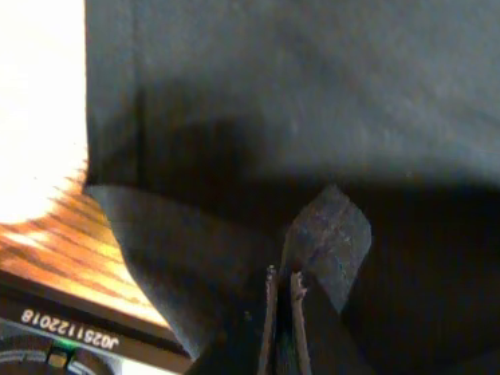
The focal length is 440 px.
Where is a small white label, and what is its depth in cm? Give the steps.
Location: (66, 328)
Opposite edges: (22, 313), (116, 346)
Size in pixels = √((116 - 22)² + (346 - 313)²) = 100 px
True size ≈ 4.4 cm
Distance = focal length × true size / size in pixels = 440 × 4.4 / 100 = 19.4 cm
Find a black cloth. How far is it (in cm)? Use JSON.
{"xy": [433, 51], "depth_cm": 17.5}
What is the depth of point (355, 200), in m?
0.203
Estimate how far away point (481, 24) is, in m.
0.172
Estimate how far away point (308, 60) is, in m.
0.175
